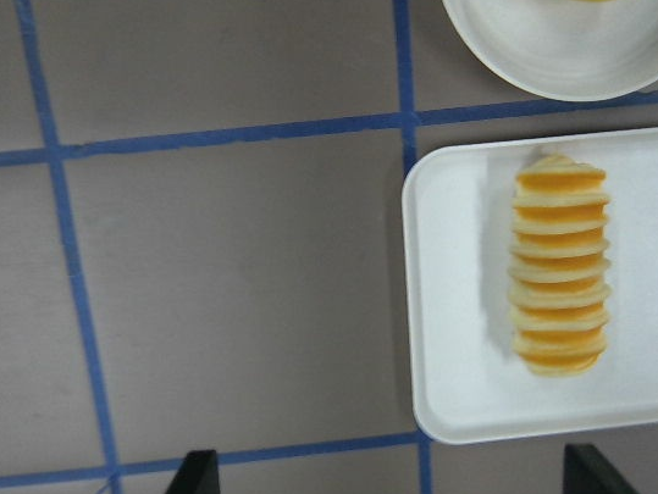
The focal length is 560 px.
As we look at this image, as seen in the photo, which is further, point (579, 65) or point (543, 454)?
point (543, 454)

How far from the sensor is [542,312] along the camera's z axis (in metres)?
0.373

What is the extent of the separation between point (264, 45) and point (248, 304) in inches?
7.00

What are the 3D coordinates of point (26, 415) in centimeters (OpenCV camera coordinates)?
(-22.5, 12.5, 42.5)

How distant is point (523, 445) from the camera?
1.434 feet

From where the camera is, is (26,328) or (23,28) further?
(26,328)

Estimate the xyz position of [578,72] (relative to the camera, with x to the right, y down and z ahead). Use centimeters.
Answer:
(16.5, -11.6, 36.9)

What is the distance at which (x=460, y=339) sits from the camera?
41.5 cm

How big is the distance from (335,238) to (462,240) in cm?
9.0

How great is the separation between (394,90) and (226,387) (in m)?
0.246

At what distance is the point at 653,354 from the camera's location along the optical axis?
420 millimetres

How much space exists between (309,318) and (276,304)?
2.6 cm

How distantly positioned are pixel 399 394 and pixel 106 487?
9.34 inches

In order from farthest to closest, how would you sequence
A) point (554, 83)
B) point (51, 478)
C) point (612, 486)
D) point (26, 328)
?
point (51, 478), point (26, 328), point (554, 83), point (612, 486)

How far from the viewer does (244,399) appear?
0.425 meters

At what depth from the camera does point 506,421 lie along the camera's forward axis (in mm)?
431

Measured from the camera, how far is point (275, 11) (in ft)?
1.202

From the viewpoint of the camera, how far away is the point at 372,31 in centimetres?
36.9

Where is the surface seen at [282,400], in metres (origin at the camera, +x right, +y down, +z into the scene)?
(-0.035, 0.116, 0.426)

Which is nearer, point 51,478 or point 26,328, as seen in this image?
point 26,328

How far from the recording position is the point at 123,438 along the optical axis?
0.431 metres

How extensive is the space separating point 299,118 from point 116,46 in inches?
4.94

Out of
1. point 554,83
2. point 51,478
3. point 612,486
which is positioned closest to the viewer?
point 612,486
